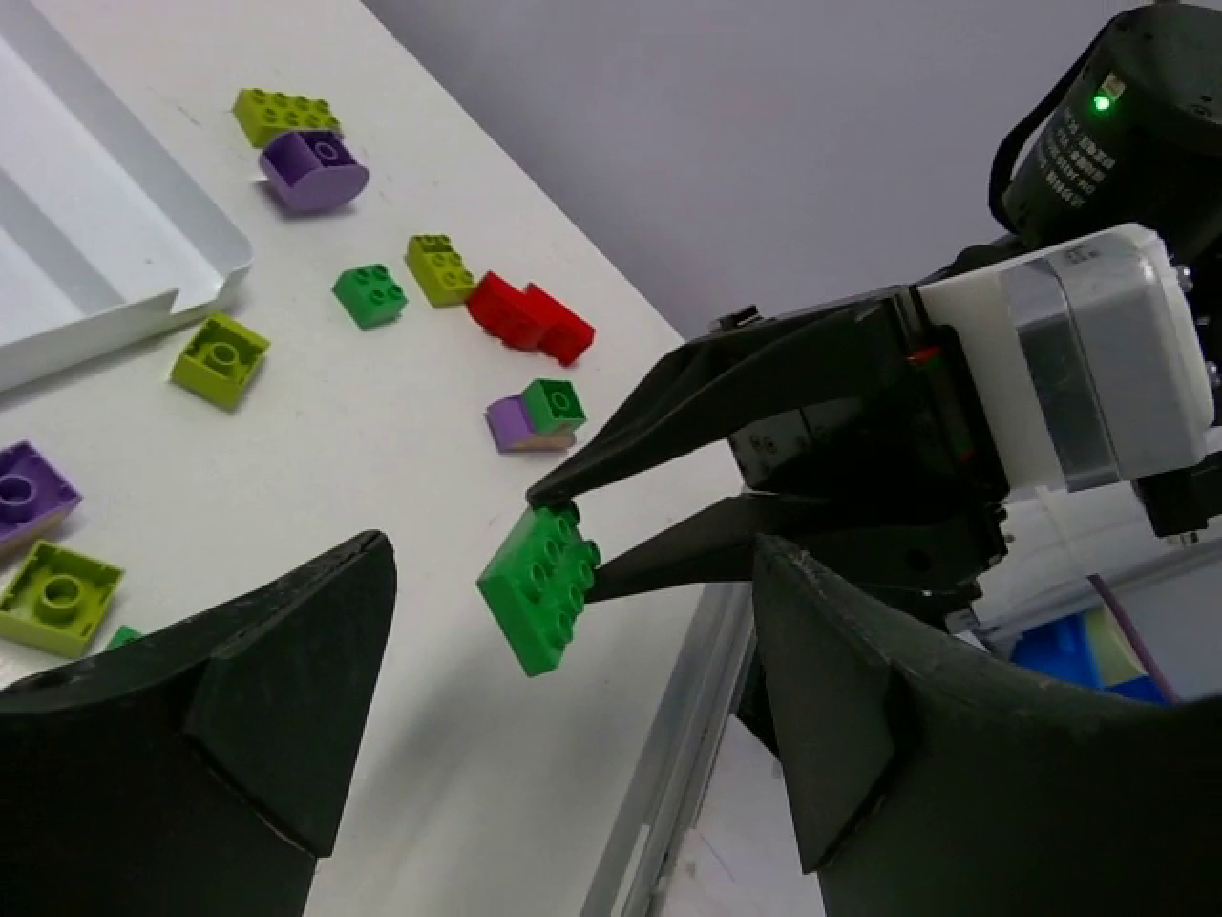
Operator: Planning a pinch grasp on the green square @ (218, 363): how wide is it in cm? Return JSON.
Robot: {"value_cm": 3.6}
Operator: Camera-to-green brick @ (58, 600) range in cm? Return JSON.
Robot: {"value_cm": 28.3}
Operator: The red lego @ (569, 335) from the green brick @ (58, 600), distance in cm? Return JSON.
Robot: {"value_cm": 37.1}
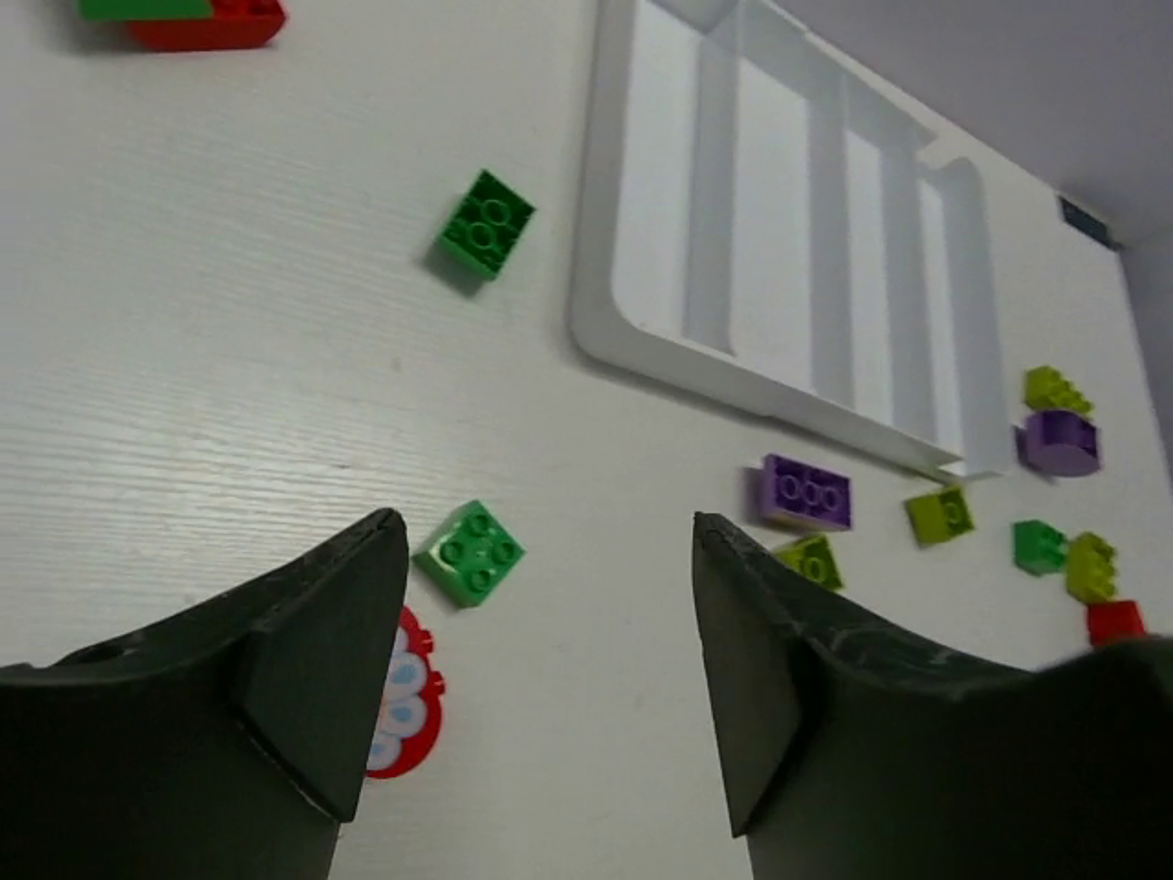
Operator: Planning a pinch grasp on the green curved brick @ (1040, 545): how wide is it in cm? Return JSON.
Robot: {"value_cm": 3.8}
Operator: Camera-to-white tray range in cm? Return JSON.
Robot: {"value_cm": 46.1}
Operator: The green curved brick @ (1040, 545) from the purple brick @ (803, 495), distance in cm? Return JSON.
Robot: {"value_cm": 24.8}
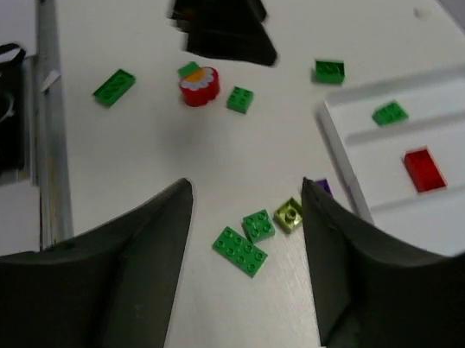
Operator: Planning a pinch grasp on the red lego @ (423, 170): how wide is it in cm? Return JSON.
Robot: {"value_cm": 3.6}
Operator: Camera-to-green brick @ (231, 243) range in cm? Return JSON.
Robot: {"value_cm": 41.5}
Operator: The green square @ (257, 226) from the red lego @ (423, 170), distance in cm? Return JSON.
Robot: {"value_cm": 23.1}
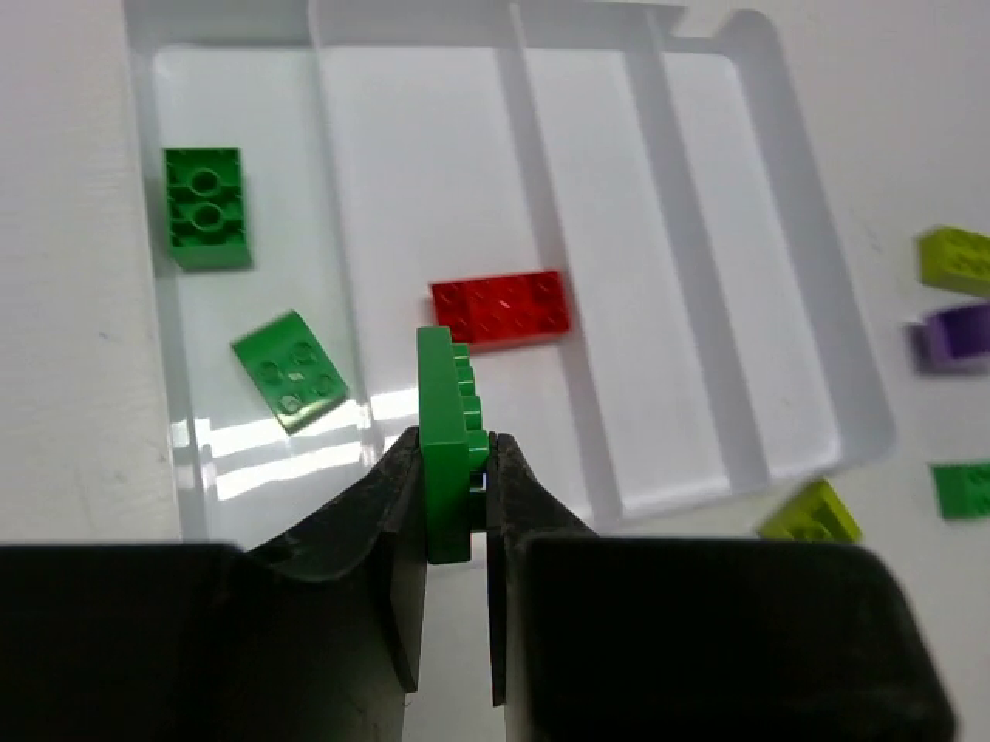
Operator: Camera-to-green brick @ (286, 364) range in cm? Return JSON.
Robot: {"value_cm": 25.7}
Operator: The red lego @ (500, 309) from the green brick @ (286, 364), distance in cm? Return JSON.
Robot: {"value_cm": 9.8}
